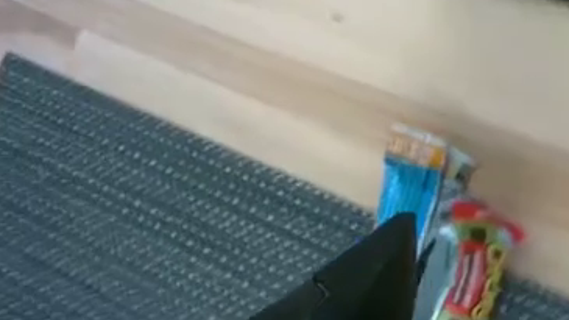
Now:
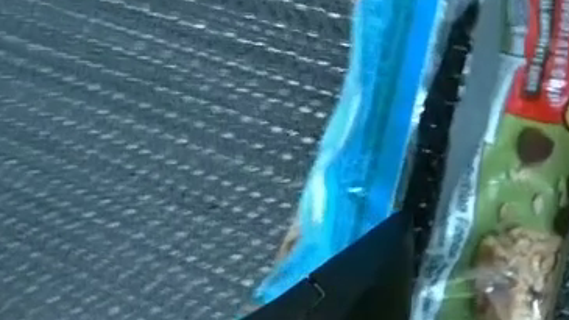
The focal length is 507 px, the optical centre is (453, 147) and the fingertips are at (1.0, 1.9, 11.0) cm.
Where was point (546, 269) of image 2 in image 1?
out of view
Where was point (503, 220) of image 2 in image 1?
out of view
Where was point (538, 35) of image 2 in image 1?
[461, 275]
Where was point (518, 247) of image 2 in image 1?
out of view
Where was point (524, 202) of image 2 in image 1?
out of view
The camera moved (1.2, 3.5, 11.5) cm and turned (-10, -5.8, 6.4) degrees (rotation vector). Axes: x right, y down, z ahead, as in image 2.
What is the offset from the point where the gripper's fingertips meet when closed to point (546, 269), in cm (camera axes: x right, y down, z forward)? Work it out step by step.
Match in image 1: out of view, so can't triangulate
Depth ≈ 10.7 cm
Right of the camera = (x - centre x) × depth / focal length = (546 - 453) × 10.7 / 507 = 2.0 cm
Down from the camera = (y - centre y) × depth / focal length = (269 - 147) × 10.7 / 507 = 2.6 cm
Offset = (right, down, depth) - fingertips = (2.0, 2.6, 10.7) - (1.0, 1.9, 11.0) = (1.0, 0.7, -0.3) cm
If I closed now, would that point be between the fingertips? yes
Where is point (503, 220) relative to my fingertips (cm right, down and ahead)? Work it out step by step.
Match in image 1: out of view, so can't triangulate
Depth ≈ 10.7 cm
Right of the camera = (x - centre x) × depth / focal length = (503 - 453) × 10.7 / 507 = 1.1 cm
Down from the camera = (y - centre y) × depth / focal length = (220 - 147) × 10.7 / 507 = 1.5 cm
Offset = (right, down, depth) - fingertips = (1.1, 1.5, 10.7) - (1.0, 1.9, 11.0) = (0.1, -0.4, -0.3) cm
If I closed now, would that point be between the fingertips? yes
